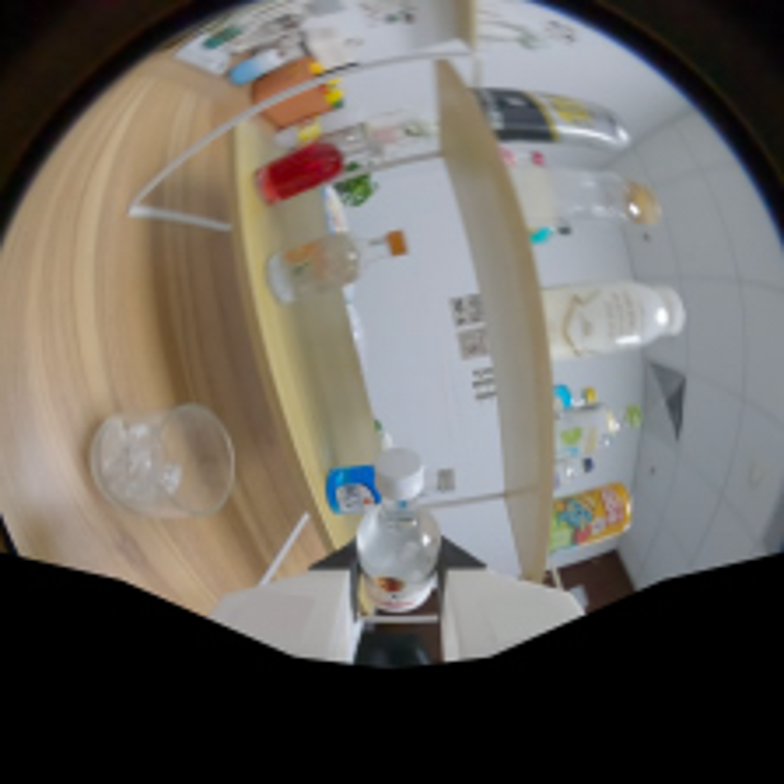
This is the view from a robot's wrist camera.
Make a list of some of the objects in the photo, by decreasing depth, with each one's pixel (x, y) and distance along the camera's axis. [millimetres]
- blue container: [351, 488], 224 mm
- clear glass cup: [169, 463], 182 mm
- small clear bottle: [327, 264], 181 mm
- red bottle: [309, 166], 166 mm
- white bottle: [617, 316], 157 mm

